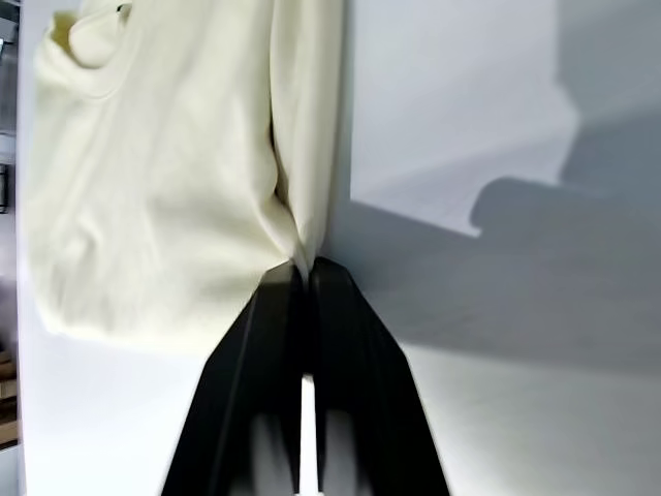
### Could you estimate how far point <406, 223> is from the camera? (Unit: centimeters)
8.2 cm.

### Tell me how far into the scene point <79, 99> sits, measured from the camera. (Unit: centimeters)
21.4 cm.

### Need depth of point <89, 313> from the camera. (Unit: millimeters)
186 mm.

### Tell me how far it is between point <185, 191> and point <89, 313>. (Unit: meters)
0.123 m.

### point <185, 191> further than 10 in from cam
No.

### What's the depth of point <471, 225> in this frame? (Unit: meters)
0.073 m.

